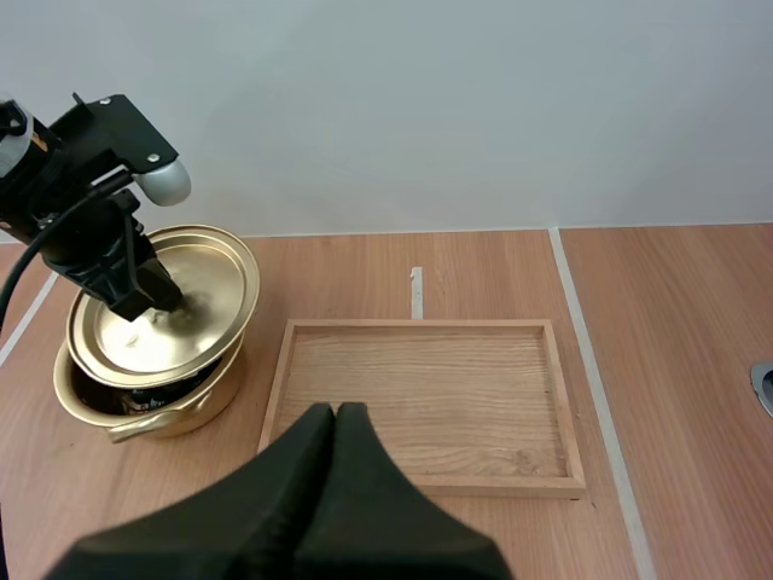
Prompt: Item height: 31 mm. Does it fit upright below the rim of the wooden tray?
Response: No

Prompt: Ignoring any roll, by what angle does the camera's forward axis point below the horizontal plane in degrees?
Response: 50

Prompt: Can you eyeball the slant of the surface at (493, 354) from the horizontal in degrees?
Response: 0

